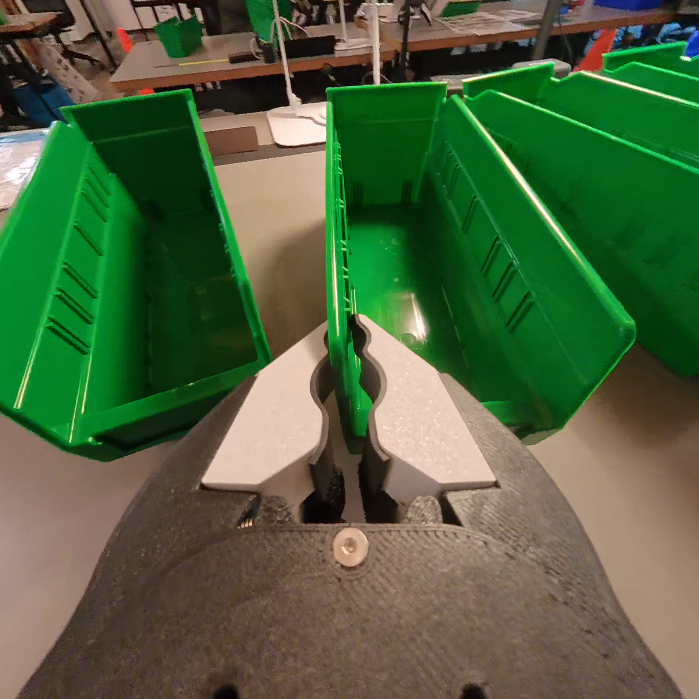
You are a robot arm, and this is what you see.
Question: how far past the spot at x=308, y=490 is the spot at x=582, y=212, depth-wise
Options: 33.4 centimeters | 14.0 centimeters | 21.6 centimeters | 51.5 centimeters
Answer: 14.0 centimeters

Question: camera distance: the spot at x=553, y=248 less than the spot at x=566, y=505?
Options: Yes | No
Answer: No

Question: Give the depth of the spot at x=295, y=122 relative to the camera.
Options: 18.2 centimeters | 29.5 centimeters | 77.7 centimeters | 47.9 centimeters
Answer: 47.9 centimeters

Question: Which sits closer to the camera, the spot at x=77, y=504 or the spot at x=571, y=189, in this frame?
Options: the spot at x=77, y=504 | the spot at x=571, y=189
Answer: the spot at x=77, y=504

